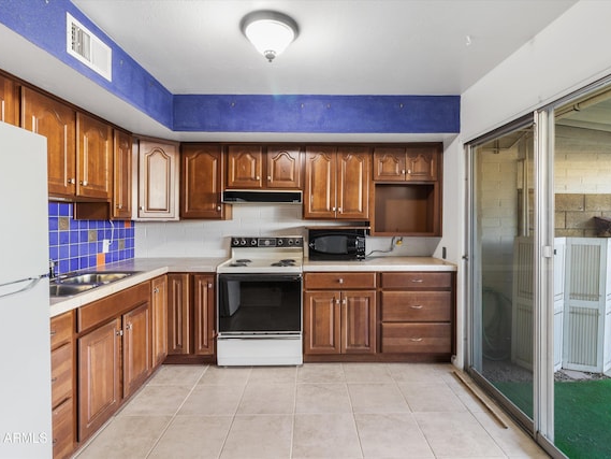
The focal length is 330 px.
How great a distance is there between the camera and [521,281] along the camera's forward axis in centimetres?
212

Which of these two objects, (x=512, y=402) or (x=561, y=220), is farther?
(x=512, y=402)

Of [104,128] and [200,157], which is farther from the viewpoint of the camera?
[200,157]

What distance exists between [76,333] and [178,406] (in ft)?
3.04

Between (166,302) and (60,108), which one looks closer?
(60,108)

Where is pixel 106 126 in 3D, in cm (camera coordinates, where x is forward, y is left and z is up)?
(261, 152, 79)

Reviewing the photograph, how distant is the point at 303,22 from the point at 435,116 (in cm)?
156

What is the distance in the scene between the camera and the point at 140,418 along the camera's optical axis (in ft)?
7.24

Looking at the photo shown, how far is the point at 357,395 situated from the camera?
8.08 feet

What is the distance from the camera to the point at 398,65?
2.31 meters

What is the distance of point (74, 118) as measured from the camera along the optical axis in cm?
226

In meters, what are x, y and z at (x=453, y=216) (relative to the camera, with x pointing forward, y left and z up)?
(2.99, -1.34, 0.12)

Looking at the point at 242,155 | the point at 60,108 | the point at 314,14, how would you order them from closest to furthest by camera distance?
1. the point at 314,14
2. the point at 60,108
3. the point at 242,155

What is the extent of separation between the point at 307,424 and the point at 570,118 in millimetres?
2325

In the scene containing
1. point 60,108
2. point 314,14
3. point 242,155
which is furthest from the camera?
point 242,155

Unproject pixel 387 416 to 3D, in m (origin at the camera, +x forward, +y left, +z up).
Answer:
(2.19, -0.54, -1.23)

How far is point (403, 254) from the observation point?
3522 mm

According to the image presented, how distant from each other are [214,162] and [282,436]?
2.35m

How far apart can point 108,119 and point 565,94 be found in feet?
9.80

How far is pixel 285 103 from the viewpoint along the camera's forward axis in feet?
9.37

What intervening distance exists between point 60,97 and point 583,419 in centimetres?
359

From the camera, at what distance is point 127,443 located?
6.48 feet

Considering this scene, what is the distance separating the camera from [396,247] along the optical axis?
3520 millimetres
